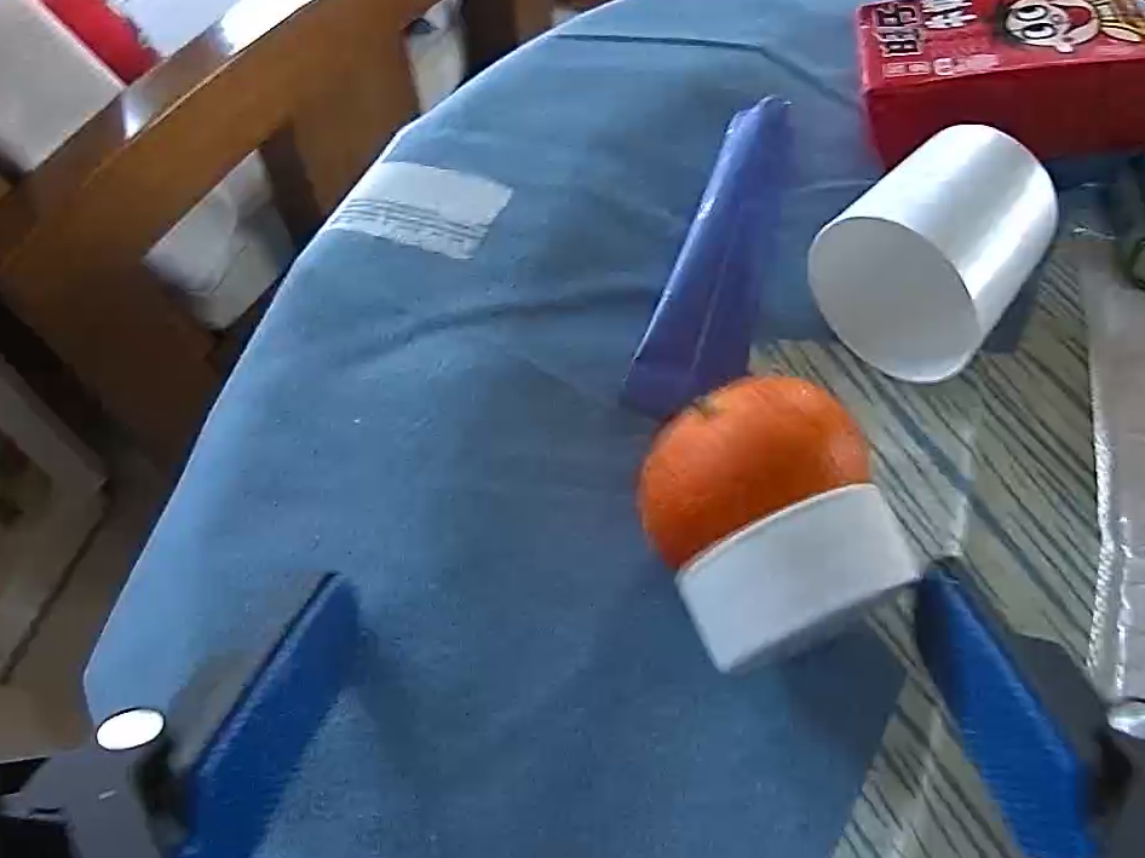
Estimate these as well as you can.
**Question:** Which half of the picture (right or left) would you mask so that the white cup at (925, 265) stays visible?
**Answer:** Left

**Question:** Which way should the white cup slide to get farther from the centre of the photo, right or left?
**Answer:** Right

